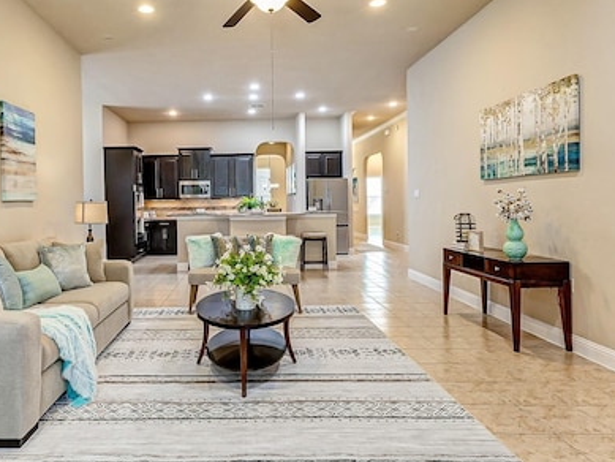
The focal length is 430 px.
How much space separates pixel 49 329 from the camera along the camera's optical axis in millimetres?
2316

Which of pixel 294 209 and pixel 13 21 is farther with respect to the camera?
pixel 294 209

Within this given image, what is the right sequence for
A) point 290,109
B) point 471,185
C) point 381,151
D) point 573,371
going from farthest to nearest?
point 381,151 > point 290,109 > point 471,185 > point 573,371

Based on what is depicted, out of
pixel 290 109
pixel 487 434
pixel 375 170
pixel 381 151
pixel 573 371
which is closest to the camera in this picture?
pixel 487 434

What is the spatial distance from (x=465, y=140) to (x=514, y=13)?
1.34 metres

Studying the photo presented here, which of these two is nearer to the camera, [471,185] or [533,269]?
[533,269]

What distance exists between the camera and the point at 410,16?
4725 mm

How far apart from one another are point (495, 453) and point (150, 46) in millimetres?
5117

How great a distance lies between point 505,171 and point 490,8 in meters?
1.64

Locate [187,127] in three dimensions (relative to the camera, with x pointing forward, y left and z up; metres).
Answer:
(9.62, 2.84, 2.42)

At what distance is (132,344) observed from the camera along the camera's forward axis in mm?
3489

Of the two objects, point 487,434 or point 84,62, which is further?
point 84,62

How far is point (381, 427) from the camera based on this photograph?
2.43 metres

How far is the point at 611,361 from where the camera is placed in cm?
346

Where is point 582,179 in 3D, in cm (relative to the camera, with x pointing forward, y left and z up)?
(363, -200, 40)

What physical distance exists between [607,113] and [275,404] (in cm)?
301

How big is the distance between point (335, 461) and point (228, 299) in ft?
4.70

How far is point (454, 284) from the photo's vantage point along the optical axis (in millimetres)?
5570

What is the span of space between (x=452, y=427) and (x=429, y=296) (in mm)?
3244

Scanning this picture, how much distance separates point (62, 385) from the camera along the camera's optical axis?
8.00 feet

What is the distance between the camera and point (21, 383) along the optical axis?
1.94 m

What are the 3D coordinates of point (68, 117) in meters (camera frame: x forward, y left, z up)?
(4.69, 2.86, 1.35)

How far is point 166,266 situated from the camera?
25.8 feet
